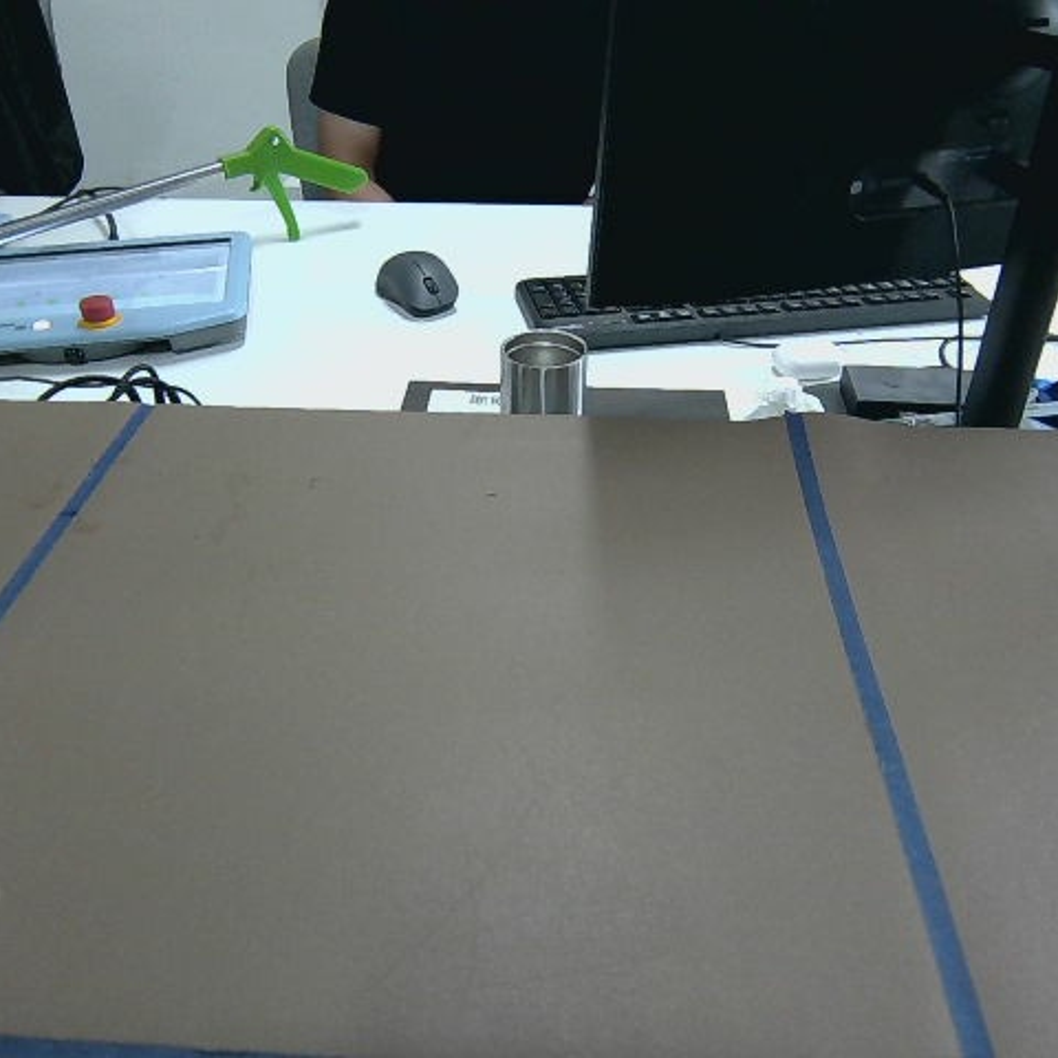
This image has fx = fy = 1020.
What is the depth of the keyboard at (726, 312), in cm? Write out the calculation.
Physical size ~ 40.9 cm
Endpoints: (523, 312), (955, 312)
Size in the image = 955 - 523 = 432 px
Distance = focal length * physical size / size in the image = 1020 * 40.9 / 432 = 96.6 cm
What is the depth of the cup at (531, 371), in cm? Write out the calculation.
Physical size ~ 5.2 cm
Endpoints: (501, 371), (583, 371)
Size in the image = 583 - 501 = 82 px
Distance = focal length * physical size / size in the image = 1020 * 5.2 / 82 = 64.7 cm
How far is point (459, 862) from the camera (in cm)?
36.7
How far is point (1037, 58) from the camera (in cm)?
62.9
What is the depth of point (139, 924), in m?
0.347
